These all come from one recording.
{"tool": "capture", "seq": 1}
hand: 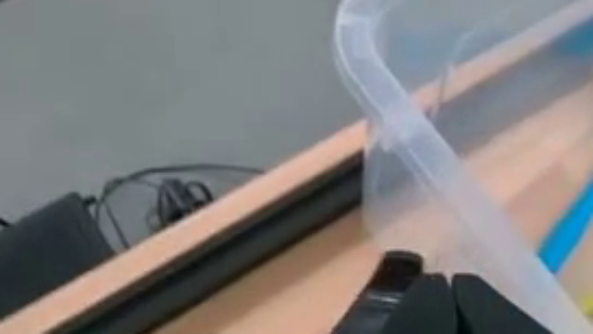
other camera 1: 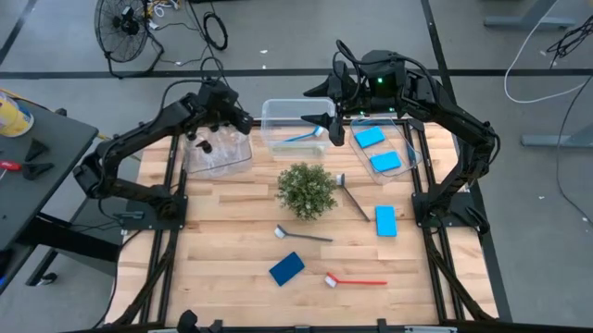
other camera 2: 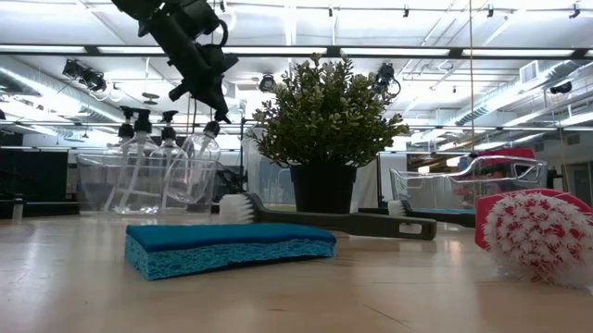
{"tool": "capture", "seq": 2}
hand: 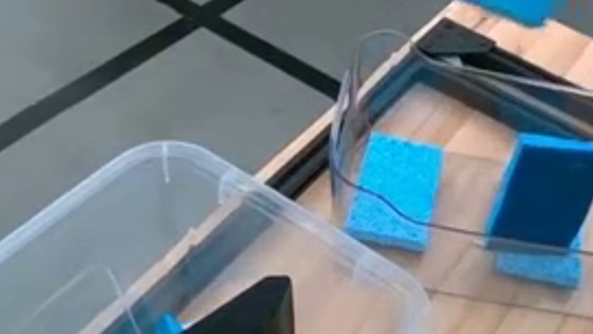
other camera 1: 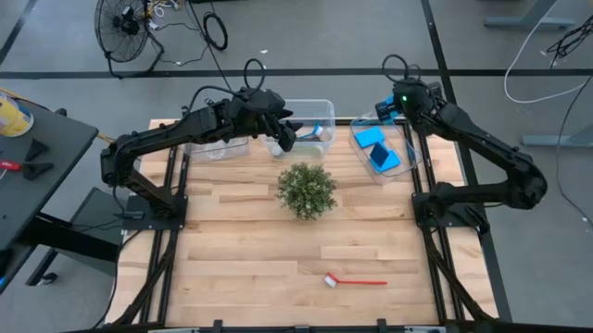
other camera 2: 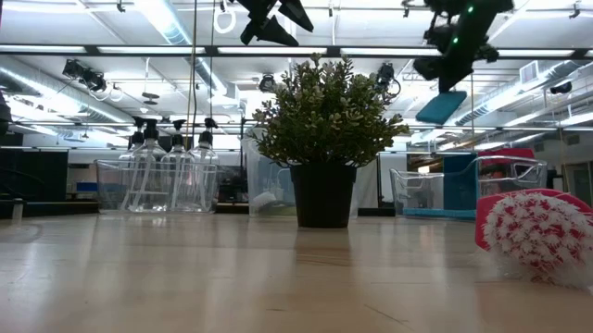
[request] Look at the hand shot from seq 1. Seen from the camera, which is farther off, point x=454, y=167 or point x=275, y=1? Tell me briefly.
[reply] From the camera's viewpoint, the farther of point x=454, y=167 and point x=275, y=1 is point x=275, y=1.
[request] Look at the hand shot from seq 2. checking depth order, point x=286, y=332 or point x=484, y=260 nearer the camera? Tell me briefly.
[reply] Looking at point x=286, y=332 and point x=484, y=260, what sits nearer the lens is point x=286, y=332.
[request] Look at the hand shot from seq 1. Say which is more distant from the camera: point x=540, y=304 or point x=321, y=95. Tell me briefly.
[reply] Looking at point x=540, y=304 and point x=321, y=95, the one further back is point x=321, y=95.
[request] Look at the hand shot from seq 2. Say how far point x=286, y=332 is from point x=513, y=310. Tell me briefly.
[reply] The Euclidean distance from point x=286, y=332 to point x=513, y=310 measures 1.4 ft.
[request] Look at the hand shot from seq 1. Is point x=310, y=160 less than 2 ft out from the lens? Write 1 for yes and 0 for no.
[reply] 1
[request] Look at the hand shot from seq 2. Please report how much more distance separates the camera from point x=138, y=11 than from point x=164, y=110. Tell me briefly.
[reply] The depth gap between point x=164, y=110 and the farther point x=138, y=11 is 0.9 ft.
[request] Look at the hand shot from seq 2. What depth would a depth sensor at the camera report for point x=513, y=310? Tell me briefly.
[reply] Point x=513, y=310 lies at roughly 1.6 ft from the camera.
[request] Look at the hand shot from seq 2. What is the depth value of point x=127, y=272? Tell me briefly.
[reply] The camera sees point x=127, y=272 at a depth of 1.4 ft.
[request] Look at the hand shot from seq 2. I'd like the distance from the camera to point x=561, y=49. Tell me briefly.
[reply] Point x=561, y=49 appears at a camera distance of 2.3 ft.
